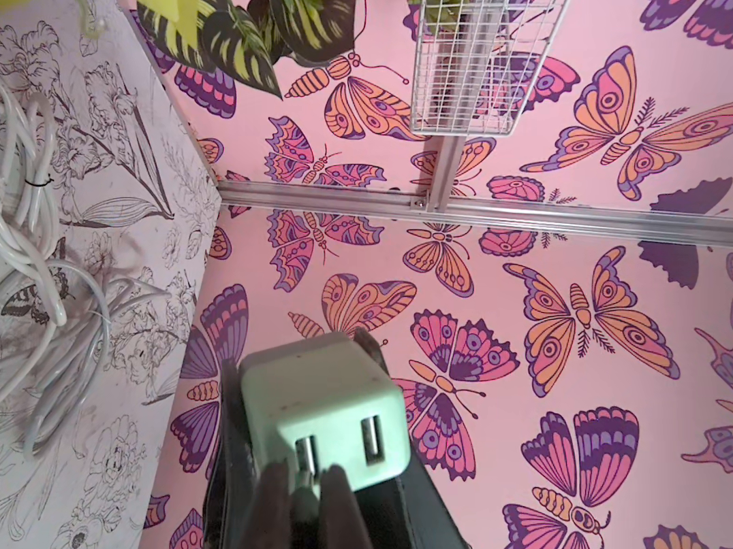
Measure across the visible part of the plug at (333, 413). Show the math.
Physical size ≈ 4.2 cm
Endpoints: (249, 429), (403, 400)
Size in the image = √((403 - 249)² + (429 - 400)²) = 157 px
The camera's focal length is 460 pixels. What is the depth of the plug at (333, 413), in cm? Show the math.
Distance = focal length × physical size / size in the image = 460 × 4.2 / 157 = 12.3 cm
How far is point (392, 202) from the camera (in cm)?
82.6
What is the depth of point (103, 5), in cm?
48.5
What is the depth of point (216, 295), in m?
0.83
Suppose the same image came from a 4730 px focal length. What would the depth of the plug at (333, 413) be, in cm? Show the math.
Distance = focal length × physical size / size in the image = 4730 × 4.2 / 157 = 126.5 cm
